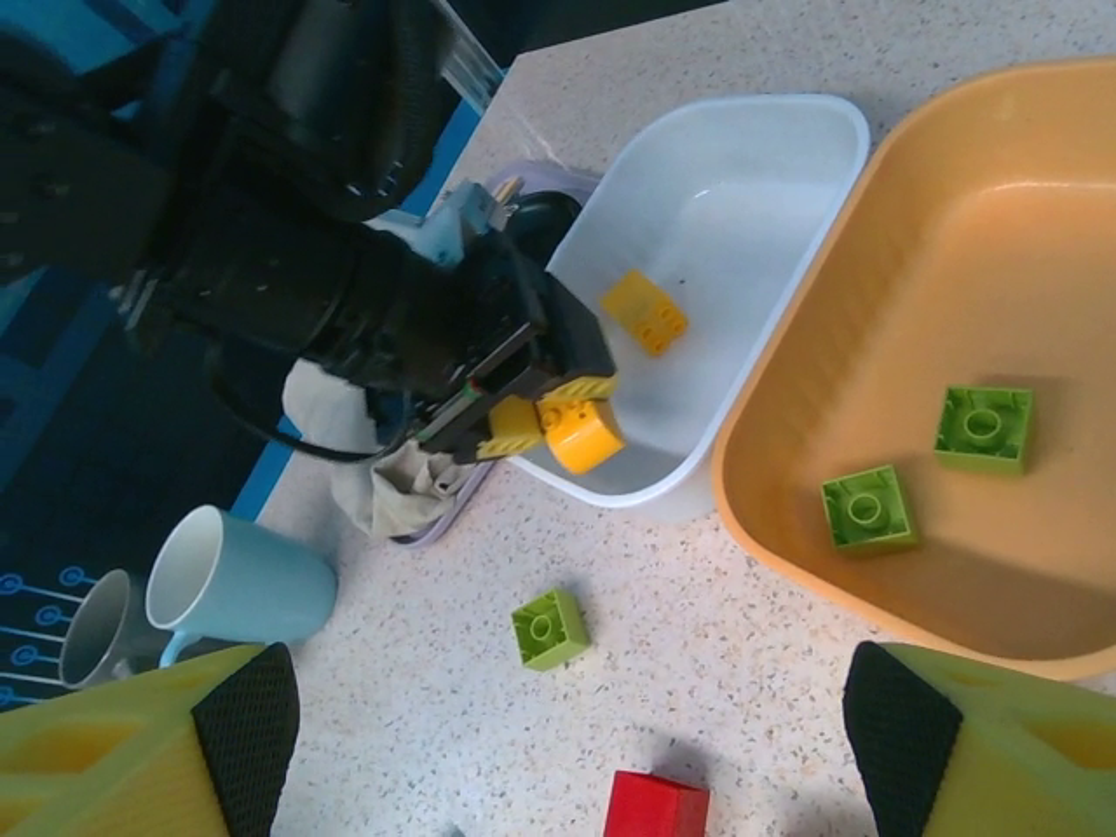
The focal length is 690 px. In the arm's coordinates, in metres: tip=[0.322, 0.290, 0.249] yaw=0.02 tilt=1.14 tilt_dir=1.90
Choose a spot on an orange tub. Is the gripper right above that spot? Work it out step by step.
Orange tub: pixel (963, 271)
Going straight down, the gripper lands at: (918, 797)
Error right in the image ~ 0.083 m
Error up in the image ~ 0.222 m
Image right, in the arm's axes = (cos(yaw), sin(yaw)) = (cos(0.02), sin(0.02)) = (1.000, 0.020)
Image up, in the arm's axes = (-sin(yaw), cos(yaw)) = (-0.020, 1.000)
Move = error right * image right + error up * image up = 0.083 * (1.000, 0.020) + 0.222 * (-0.020, 1.000) = (0.079, 0.224) m
Target = tip + move = (0.322, 0.290) + (0.079, 0.224) = (0.401, 0.514) m
Length of the move = sqrt(0.079**2 + 0.224**2) = 0.238 m
Lined up (within 0.02 m)? 0.238 >= 0.02, so no
